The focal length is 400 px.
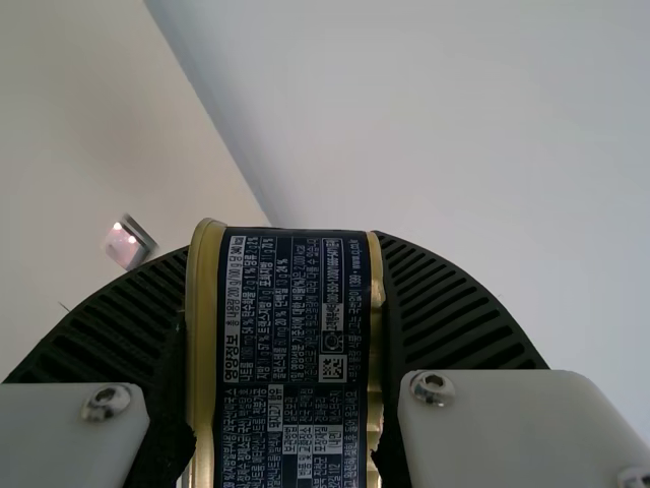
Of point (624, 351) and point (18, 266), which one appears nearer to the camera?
point (18, 266)

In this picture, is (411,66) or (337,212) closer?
(411,66)

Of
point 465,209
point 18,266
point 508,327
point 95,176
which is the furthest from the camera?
point 465,209

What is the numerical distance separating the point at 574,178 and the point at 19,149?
65.9cm

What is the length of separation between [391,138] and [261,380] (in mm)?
546

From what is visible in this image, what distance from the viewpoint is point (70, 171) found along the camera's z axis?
39.6 cm

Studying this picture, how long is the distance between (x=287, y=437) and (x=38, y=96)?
41.3 cm

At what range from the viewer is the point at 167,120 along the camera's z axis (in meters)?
0.510

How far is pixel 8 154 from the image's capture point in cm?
34.4

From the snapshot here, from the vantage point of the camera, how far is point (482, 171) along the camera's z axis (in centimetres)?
58.6

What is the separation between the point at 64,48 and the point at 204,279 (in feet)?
1.362

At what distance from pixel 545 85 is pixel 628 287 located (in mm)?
382

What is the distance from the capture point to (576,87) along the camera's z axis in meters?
0.478

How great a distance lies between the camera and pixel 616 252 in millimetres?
605

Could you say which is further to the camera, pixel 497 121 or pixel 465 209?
pixel 465 209

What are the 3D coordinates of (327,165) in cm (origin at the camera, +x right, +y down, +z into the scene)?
(0.4, -12.2, 67.4)

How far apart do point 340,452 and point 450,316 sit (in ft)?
0.141

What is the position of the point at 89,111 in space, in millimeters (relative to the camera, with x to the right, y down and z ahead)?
(-247, -132, 412)

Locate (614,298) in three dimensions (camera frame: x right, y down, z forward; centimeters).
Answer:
(49.2, 10.4, 66.6)

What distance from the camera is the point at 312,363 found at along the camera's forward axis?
0.319ft

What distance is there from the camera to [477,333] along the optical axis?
3.38 inches

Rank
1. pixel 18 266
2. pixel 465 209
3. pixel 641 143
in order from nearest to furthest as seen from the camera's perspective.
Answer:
pixel 18 266
pixel 641 143
pixel 465 209

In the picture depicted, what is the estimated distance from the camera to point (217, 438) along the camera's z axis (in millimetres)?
94
